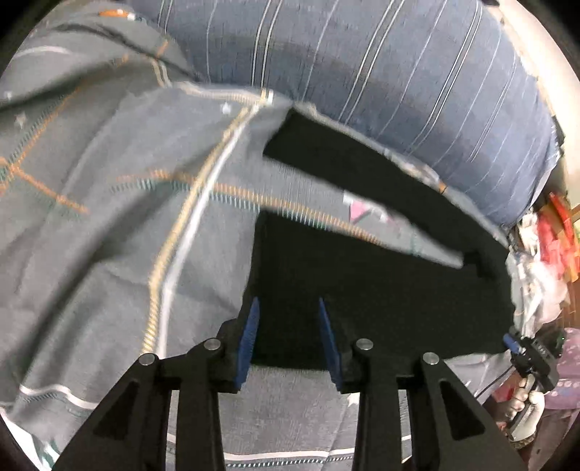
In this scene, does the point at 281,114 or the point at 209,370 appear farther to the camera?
the point at 281,114

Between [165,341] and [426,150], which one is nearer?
[165,341]

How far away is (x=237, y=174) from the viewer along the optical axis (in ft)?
0.616

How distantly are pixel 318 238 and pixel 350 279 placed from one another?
0.145ft

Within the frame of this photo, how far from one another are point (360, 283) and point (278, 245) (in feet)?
0.250

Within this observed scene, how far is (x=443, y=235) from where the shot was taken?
0.838 ft

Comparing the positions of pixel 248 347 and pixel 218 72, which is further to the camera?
pixel 218 72

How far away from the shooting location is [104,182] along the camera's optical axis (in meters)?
0.134

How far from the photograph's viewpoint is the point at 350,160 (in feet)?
0.789

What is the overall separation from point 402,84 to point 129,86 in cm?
38.8

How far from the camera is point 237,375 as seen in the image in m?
0.065

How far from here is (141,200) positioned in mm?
134

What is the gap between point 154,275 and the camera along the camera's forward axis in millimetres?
132

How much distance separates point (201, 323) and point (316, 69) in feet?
1.132

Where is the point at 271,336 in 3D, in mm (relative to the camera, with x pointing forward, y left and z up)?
(145, 12, -64)

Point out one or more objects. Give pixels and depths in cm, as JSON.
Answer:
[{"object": "grey blanket", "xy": [109, 225], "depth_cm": 11.7}, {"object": "blue striped bolster", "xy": [399, 73], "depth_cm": 24.3}, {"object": "black pants", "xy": [381, 286], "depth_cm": 18.5}]

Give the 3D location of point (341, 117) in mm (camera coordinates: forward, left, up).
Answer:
(321, -87, 209)

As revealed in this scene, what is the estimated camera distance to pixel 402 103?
0.938 ft
